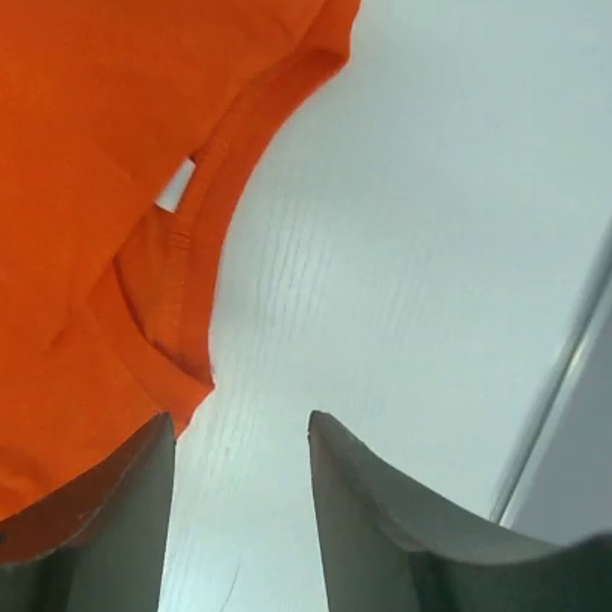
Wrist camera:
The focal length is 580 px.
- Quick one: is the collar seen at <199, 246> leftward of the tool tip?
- yes
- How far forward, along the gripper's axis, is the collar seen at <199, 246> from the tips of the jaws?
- 13.9 centimetres
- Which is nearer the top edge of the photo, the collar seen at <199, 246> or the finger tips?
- the collar seen at <199, 246>
